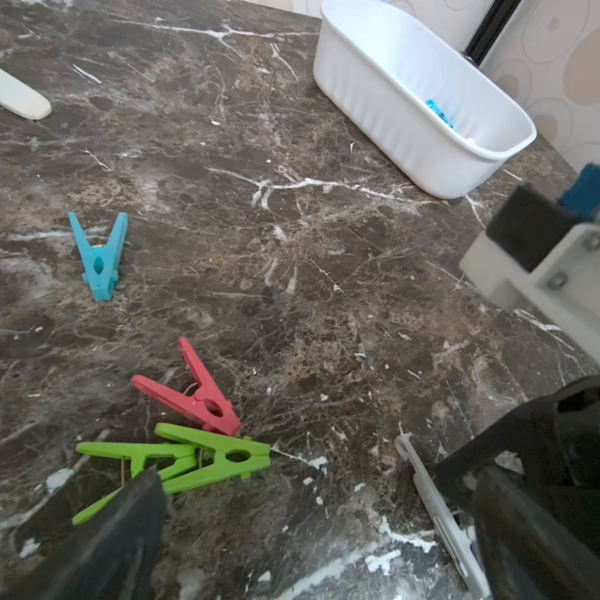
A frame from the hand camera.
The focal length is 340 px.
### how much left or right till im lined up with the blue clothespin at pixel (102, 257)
Should be 12.0 centimeters left.

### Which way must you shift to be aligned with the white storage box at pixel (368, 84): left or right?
Right.

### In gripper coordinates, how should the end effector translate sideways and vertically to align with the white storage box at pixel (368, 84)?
Shift 5.1 centimeters right and 11.4 centimeters up.

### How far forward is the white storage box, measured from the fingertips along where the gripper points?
Around 31.8 centimeters forward.

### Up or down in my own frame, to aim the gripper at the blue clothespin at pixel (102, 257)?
You'd move up.

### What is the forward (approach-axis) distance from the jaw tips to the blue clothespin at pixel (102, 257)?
11.5 centimeters from the fingertips.

